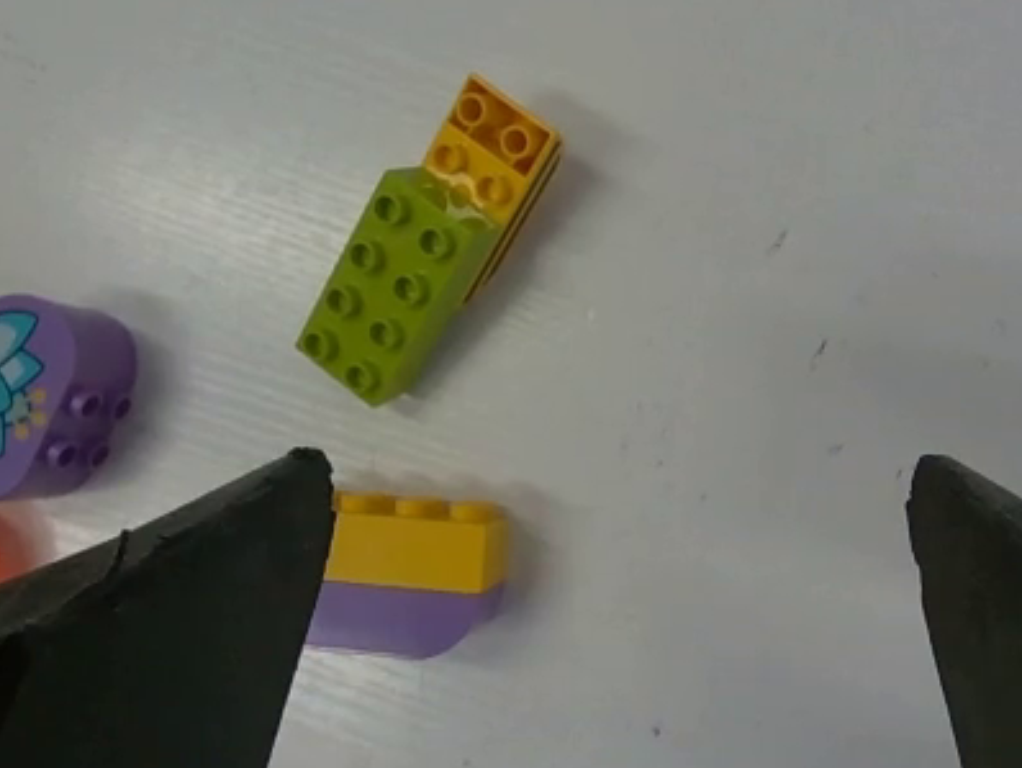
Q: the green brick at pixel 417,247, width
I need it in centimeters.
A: approximately 3.5 centimeters
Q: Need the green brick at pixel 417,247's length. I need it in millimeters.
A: approximately 63 millimeters
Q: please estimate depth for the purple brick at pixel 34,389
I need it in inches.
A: approximately 11.4 inches
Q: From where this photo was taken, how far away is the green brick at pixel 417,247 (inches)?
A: approximately 11.0 inches
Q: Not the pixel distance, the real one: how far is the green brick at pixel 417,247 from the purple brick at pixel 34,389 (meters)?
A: approximately 0.121 meters
